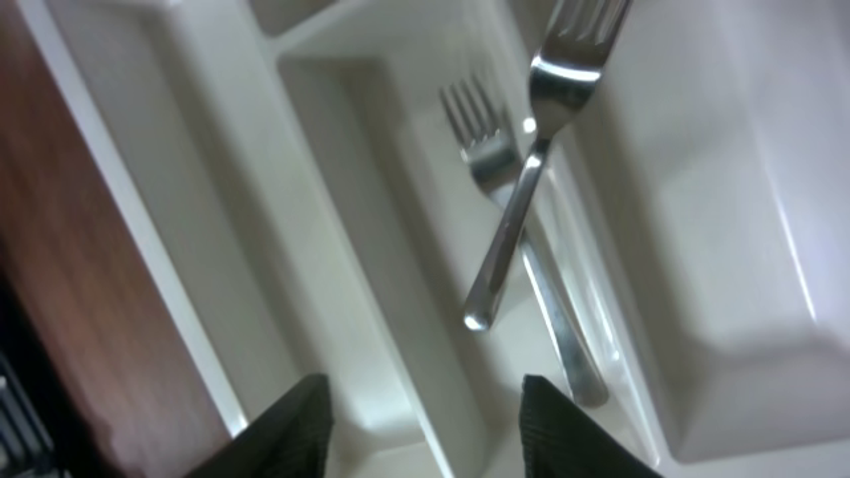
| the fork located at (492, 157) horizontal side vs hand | Right. |
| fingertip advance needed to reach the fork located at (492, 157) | 15.4 centimeters. |
